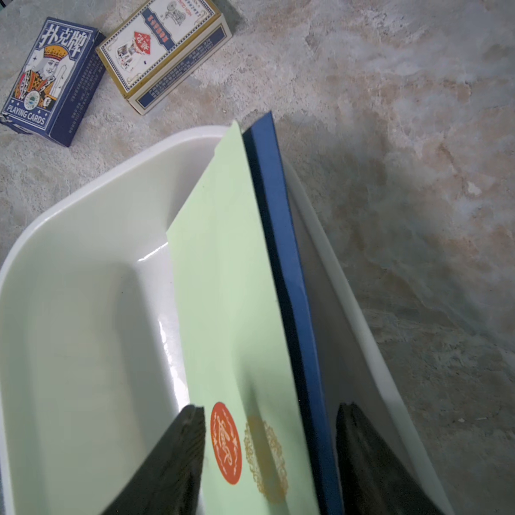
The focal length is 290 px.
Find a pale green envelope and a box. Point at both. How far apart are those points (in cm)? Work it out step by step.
Pale green envelope: at (235, 349), depth ≈ 11.6 cm
Box: at (52, 92), depth ≈ 22.3 cm
Offset across the image ≈ 21.6 cm
Depth offset = 22.3 - 11.6 = 10.7 cm
Straight-line distance = √(offset across the image² + depth offset²) = √(21.6² + 10.7²) = 24.1 cm
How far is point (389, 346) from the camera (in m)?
0.152
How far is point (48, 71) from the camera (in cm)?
22.7
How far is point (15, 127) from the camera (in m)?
0.236
